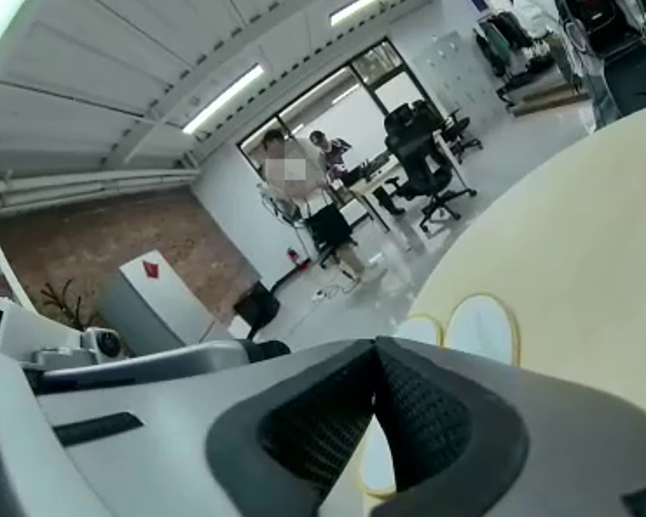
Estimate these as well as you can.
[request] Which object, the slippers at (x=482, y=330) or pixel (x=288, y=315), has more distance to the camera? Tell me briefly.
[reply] That would be pixel (x=288, y=315).
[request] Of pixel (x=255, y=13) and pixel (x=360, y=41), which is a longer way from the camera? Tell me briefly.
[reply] Pixel (x=360, y=41) is the farther one.
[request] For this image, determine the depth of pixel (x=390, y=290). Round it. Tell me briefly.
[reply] I'd say 7 feet.
